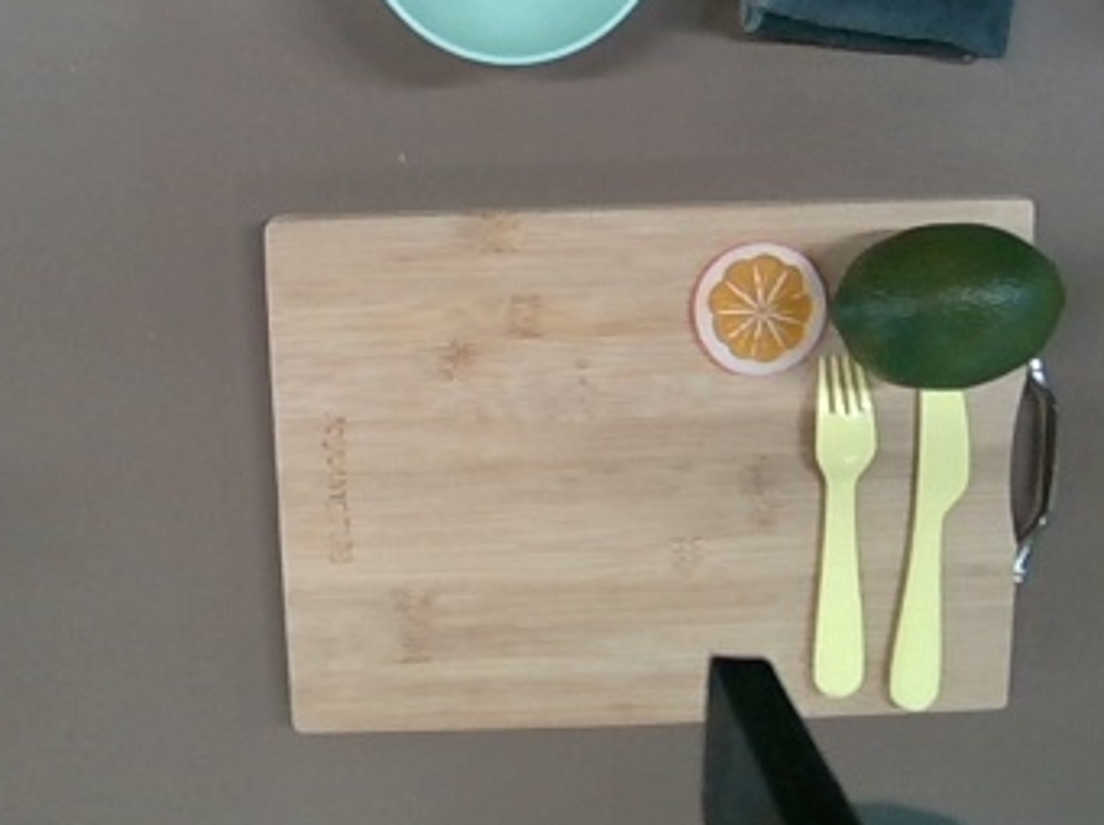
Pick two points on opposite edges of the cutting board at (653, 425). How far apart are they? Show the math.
Physical span ≈ 23.8 cm
Edges: (647, 207), (663, 721)
Span in pixels = √((663 - 647)² + (721 - 207)²) = 514 px
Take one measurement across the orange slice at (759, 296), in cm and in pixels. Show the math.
Physical span ≈ 5.6 cm
Edges: (759, 244), (759, 373)
Span in pixels = 373 - 244 = 129 px
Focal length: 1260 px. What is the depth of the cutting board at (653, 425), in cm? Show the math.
Distance from the camera = focal length · physical span / span in pixels = 1260 · 23.8 / 514 = 58.3 cm
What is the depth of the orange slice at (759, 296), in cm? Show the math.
Distance from the camera = focal length · physical span / span in pixels = 1260 · 5.6 / 129 = 54.7 cm
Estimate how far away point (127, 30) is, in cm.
53.4
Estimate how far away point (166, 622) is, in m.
0.577
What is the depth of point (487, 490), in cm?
55.3
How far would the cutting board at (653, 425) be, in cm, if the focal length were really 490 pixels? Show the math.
Distance from the camera = focal length · physical span / span in pixels = 490 · 23.8 / 514 = 22.7 cm
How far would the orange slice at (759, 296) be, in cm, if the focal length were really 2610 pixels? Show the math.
Distance from the camera = focal length · physical span / span in pixels = 2610 · 5.6 / 129 = 113.3 cm
